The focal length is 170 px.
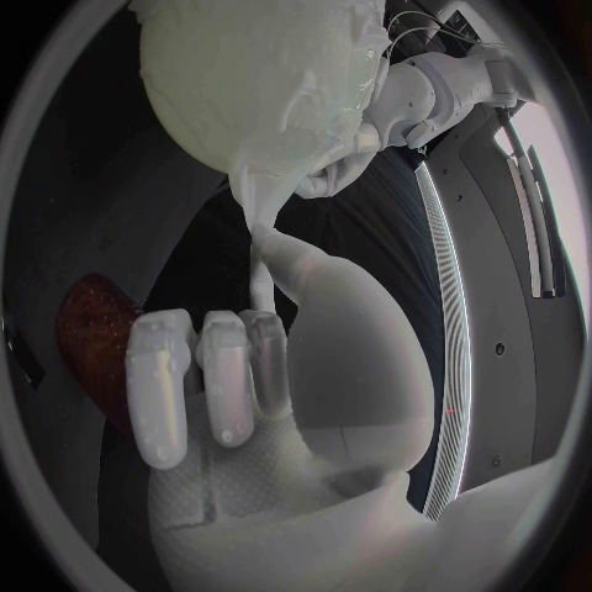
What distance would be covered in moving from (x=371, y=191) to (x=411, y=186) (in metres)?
1.002

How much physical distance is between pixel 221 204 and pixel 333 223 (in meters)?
0.554

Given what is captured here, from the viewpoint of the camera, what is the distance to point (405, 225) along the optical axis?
45.51 inches

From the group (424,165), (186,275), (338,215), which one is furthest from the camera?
(424,165)

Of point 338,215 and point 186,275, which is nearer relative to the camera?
point 186,275

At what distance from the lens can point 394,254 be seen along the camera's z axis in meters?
0.984

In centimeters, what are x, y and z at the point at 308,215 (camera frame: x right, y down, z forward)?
(8.6, -31.5, 77.6)

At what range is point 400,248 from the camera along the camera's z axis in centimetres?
103.3

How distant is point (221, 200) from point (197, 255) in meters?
0.206

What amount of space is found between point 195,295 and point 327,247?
1.942 feet

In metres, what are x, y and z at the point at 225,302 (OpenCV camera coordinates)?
(-0.212, 0.018, 0.508)

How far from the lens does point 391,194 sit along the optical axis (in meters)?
1.191

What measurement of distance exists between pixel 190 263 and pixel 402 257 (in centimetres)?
125.4

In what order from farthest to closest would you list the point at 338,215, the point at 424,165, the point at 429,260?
the point at 424,165
the point at 429,260
the point at 338,215

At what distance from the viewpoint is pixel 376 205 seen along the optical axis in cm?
103.7

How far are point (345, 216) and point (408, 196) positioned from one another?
1.132m

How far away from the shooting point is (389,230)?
1.028m

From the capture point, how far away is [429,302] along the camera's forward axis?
1.058 meters

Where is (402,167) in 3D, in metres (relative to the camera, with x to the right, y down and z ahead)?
(1.380, -1.278, 1.556)

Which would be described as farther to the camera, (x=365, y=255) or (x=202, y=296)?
(x=365, y=255)

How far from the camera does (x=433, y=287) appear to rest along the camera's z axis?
113.9 cm

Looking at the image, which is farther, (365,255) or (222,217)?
(365,255)

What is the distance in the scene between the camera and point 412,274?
1.030 meters
